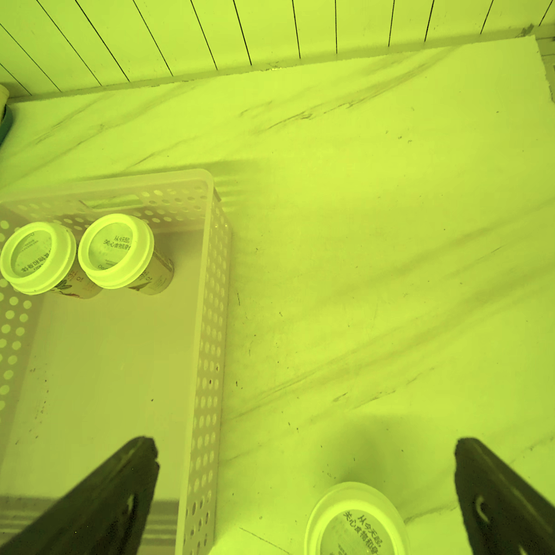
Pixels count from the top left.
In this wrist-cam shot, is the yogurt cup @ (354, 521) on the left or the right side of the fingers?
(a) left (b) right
b
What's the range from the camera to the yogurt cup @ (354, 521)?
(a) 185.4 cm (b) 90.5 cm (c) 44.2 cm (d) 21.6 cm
d
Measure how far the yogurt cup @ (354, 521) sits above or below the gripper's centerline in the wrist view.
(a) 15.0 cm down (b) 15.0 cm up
a
